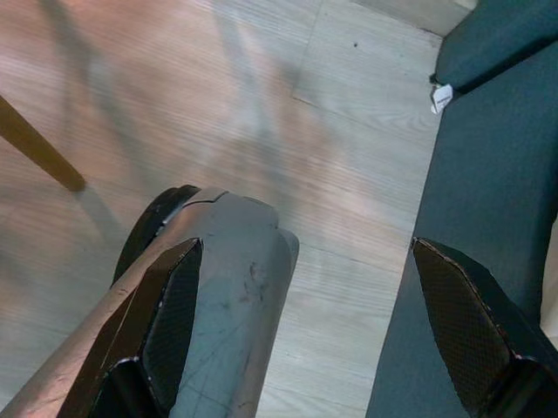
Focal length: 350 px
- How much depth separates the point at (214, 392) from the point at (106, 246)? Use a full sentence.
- Behind the point at (214, 392), at a greater camera distance, sits the point at (106, 246), by 39.9cm.
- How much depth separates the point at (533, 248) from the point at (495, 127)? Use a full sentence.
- Behind the point at (533, 248), at a greater camera distance, sits the point at (495, 127), by 11.3cm.
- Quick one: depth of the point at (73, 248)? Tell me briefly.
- The scene depth at the point at (73, 248) is 49.5cm.
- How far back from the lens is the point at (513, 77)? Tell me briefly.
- The point at (513, 77) is at a depth of 46.4cm.
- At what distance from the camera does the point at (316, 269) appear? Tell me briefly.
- From the lens, the point at (316, 269) is about 56.3cm away.
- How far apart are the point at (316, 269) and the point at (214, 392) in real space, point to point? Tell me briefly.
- Straight-line distance, the point at (316, 269) to the point at (214, 392): 46.8cm.
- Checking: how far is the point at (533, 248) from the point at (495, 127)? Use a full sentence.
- The actual distance between the point at (533, 248) and the point at (495, 127) is close to 18.9cm.
